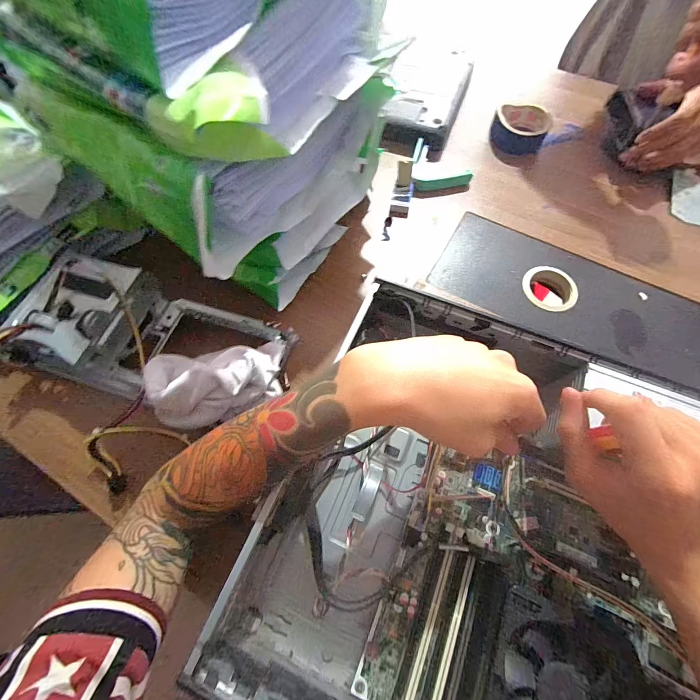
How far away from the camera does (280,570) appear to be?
0.310 metres

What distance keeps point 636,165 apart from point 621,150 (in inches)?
1.28

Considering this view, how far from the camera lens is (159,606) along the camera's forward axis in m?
0.217

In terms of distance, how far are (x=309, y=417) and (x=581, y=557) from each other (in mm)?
306

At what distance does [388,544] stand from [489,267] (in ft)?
1.213

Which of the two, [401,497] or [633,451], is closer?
[633,451]

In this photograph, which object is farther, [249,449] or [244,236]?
[244,236]

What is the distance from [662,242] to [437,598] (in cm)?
54.5

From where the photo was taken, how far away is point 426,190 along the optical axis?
49.3 cm

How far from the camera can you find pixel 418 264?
1.481 ft

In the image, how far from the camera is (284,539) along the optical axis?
1.044 feet

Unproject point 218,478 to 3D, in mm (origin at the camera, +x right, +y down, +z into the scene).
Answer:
(-95, 93, 229)

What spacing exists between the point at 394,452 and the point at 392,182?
38.9 centimetres

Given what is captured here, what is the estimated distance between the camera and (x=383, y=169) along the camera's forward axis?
1.552 ft

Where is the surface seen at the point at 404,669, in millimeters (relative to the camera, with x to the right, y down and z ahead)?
(46, 271, 271)

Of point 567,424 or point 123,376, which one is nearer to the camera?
point 567,424

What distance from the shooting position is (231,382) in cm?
29.8

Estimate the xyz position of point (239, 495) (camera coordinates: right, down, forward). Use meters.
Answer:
(-0.080, 0.106, 0.232)

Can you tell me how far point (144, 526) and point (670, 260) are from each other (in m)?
0.668

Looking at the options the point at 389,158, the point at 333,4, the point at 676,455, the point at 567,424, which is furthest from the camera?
the point at 389,158

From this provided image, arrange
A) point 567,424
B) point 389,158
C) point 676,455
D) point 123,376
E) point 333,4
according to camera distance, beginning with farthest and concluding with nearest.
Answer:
point 389,158, point 123,376, point 333,4, point 567,424, point 676,455

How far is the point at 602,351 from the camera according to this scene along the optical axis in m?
0.391

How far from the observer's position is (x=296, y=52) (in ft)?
0.923
